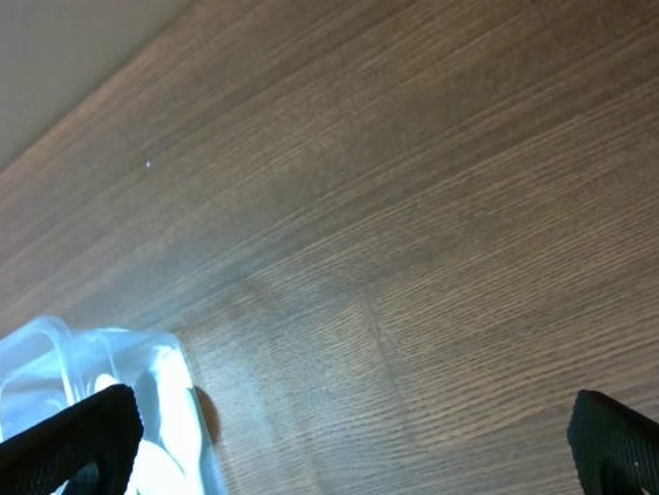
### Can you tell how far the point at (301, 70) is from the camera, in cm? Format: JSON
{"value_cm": 32.6}

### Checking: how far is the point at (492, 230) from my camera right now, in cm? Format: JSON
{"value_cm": 25.3}

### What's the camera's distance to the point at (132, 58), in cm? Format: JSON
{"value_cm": 40.9}

